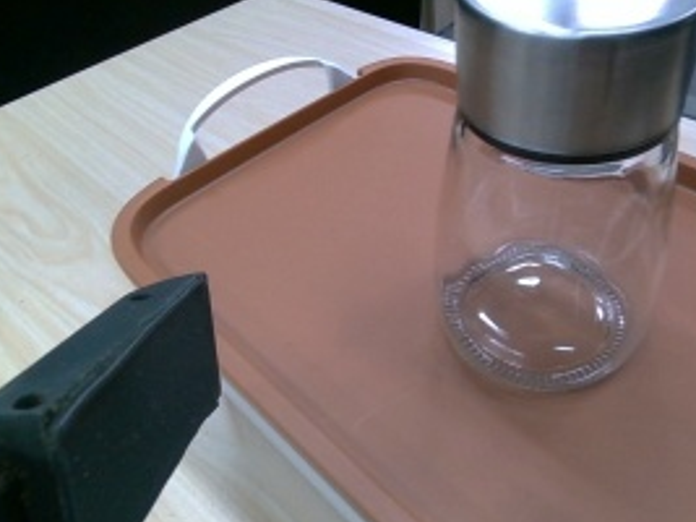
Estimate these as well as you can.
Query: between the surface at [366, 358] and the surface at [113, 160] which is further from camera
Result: The surface at [113, 160]
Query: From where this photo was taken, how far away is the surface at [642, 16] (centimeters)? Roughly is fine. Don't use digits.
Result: Nine centimetres
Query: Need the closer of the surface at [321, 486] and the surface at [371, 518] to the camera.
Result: The surface at [371, 518]
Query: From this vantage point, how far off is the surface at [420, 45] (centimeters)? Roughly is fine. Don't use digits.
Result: Fifty-one centimetres
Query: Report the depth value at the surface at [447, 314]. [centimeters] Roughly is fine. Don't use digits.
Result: Seventeen centimetres
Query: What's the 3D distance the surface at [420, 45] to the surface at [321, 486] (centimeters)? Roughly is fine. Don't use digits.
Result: Forty centimetres
